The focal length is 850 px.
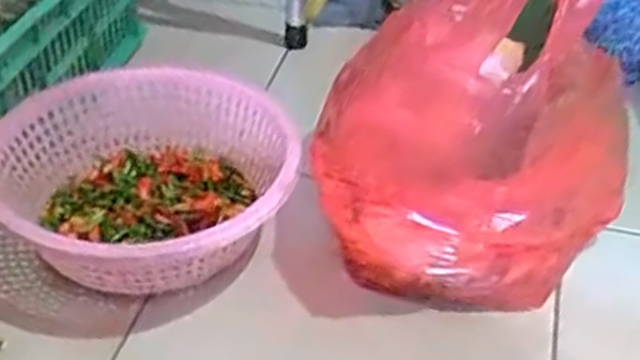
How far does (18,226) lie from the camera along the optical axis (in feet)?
1.915

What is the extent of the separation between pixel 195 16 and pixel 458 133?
52.0 centimetres

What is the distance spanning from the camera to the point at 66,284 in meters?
0.638

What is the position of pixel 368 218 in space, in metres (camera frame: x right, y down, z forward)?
(0.036, 0.029, 0.634)

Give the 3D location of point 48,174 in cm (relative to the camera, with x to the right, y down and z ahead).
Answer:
(-23.2, -0.4, 72.3)

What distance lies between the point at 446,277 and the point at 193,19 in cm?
49.6

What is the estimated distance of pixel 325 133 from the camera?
2.198ft

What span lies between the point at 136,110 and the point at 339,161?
0.205 metres

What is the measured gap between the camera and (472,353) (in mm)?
600

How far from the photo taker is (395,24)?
2.040ft

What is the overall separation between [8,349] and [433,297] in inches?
12.33

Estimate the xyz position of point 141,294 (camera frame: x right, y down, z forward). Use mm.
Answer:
(-134, 86, 633)

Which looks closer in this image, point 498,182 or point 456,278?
point 498,182

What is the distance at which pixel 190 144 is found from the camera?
2.454 feet

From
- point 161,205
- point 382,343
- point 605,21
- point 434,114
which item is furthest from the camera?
point 605,21

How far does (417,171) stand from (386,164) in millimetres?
30

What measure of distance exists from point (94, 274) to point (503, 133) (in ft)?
0.985

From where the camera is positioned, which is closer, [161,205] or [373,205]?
[373,205]

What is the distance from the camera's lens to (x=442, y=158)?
0.563 metres

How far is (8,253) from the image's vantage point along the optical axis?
66.8cm

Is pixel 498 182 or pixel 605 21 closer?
pixel 498 182

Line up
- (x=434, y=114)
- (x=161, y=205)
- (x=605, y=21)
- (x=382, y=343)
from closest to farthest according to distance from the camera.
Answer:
1. (x=434, y=114)
2. (x=382, y=343)
3. (x=161, y=205)
4. (x=605, y=21)

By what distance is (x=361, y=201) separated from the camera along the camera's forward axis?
0.634 meters
